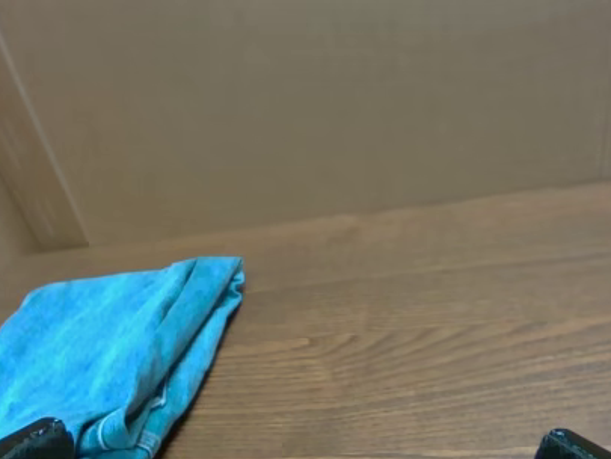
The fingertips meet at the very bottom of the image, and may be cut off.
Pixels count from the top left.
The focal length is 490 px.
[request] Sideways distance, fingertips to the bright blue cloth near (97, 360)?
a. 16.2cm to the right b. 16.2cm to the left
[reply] b
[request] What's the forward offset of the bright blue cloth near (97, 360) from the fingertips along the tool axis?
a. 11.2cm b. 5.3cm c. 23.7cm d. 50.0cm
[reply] c
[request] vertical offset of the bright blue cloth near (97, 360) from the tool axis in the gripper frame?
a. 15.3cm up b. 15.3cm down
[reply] b
